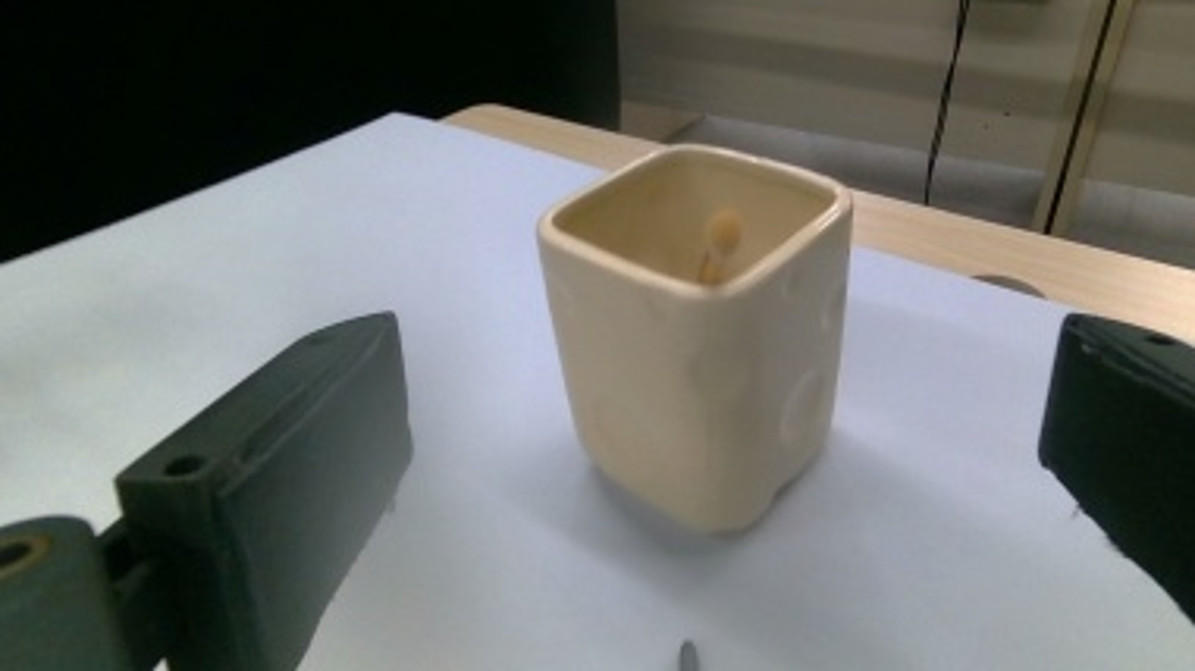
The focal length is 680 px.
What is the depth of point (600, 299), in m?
0.202
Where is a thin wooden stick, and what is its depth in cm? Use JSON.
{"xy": [719, 246], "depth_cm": 26.1}
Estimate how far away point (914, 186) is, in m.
1.585
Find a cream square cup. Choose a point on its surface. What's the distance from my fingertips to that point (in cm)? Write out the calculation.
Where the fingertips would meet: pixel (717, 332), depth ≈ 11.2 cm
Cream square cup: pixel (701, 330), depth ≈ 18.3 cm
Ahead = object depth - fingertip depth = 18.3 - 11.2 = 7.1 cm
Right of the fingertips ≈ 0.1 cm
Down from the fingertips ≈ 0.4 cm
Total distance = √(ahead² + right² + down²) = √(7.1² + 0.1² + 0.4²) = 7.1 cm
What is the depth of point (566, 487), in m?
0.268
